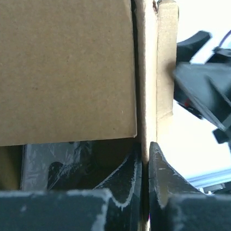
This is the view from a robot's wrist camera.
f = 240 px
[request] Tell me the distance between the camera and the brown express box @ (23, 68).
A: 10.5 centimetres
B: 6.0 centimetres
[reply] A
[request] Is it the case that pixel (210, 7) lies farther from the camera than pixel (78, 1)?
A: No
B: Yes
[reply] B
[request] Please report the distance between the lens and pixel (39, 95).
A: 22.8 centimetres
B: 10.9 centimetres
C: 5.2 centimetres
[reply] B
